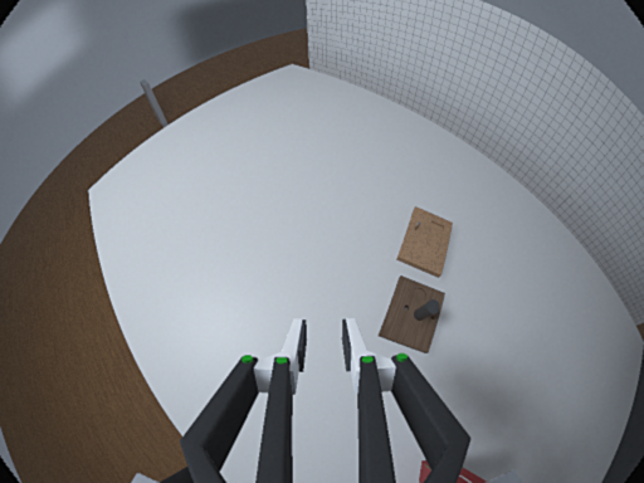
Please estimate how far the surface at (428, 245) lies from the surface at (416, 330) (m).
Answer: 0.158
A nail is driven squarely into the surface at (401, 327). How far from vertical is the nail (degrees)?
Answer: 0
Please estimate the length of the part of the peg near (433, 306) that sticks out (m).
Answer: 0.056
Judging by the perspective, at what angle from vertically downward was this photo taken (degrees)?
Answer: 28
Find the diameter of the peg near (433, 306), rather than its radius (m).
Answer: 0.021
